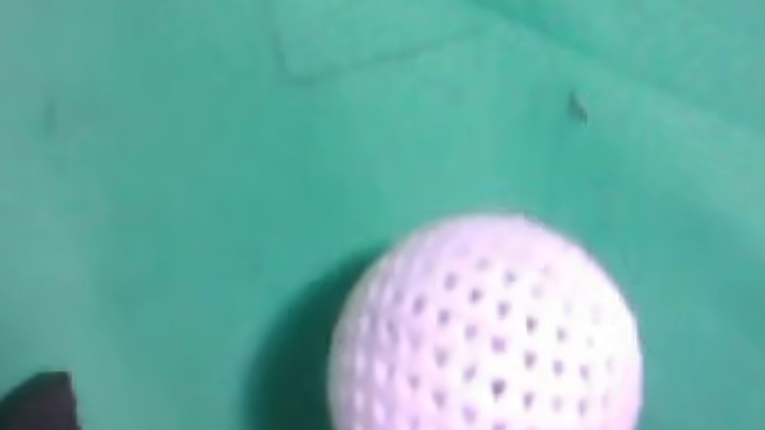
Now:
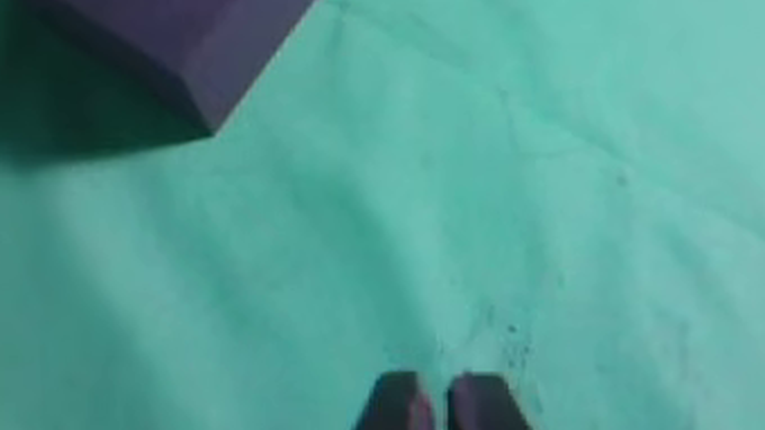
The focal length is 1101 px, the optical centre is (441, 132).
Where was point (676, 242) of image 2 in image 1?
[731, 233]
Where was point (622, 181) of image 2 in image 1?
[581, 91]
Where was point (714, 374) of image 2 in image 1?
out of view
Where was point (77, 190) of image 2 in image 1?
out of view
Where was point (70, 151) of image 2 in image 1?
out of view
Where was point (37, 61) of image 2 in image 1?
out of view
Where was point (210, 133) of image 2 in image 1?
out of view
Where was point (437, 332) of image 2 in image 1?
out of view
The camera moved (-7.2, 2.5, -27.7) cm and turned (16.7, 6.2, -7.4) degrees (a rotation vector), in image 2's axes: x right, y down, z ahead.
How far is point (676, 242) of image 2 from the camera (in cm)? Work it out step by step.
Match in image 1: (731, 233)
Lens distortion: small
Without the rotation = (731, 233) rotated by (-16.7, -6.2, 7.4) degrees = (586, 601)
Disparity in y = 601 - 242 = 359 px
Pixels from centre = 601 - 132 = 469 px
Depth = (focal length * move down - pixels from centre * move ahead) / disparity = (1101 * 2.5 - 469 * (-27.7)) / 359 = (2752.5 - (-12991.3)) / 359 = 15743.8 / 359 = 43.9 cm
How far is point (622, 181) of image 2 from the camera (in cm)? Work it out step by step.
Match in image 1: (581, 91)
Lens distortion: small
Without the rotation = (581, 91) rotated by (-16.7, -6.2, 7.4) degrees = (446, 428)
Disparity in y = 428 - 181 = 247 px
Pixels from centre = 428 - 132 = 296 px
Depth = (focal length * move down - pixels from centre * move ahead) / disparity = (1101 * 2.5 - 296 * (-27.7)) / 247 = (2752.5 - (-8199.2)) / 247 = 10951.7 / 247 = 44.3 cm
